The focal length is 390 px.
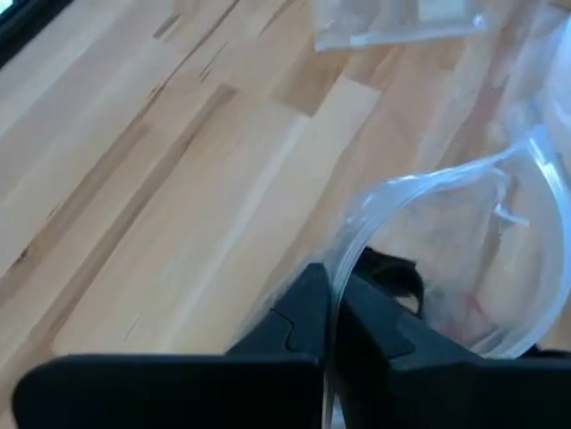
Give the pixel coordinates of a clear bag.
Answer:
(515, 238)

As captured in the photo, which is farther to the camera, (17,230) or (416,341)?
(17,230)

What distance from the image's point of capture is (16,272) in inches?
10.49

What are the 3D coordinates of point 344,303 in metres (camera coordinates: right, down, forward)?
(0.012, 0.018, 0.080)

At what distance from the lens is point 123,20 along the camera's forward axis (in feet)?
1.200

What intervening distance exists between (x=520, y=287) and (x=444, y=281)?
5.2cm

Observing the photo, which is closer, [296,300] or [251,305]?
[296,300]

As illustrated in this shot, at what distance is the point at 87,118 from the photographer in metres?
0.320

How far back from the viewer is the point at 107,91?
332 millimetres

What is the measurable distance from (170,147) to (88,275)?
4.55 inches

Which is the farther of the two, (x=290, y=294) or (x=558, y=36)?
(x=558, y=36)

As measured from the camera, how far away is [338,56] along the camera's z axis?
1.149 ft

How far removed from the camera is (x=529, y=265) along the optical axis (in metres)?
0.272

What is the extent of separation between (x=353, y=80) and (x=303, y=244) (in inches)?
6.28

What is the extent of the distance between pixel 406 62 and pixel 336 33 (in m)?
0.071

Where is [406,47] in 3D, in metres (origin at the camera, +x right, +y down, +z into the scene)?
(0.111, -0.154, 0.357)

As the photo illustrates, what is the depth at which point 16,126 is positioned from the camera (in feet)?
1.035

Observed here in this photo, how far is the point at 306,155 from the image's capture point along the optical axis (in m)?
0.308
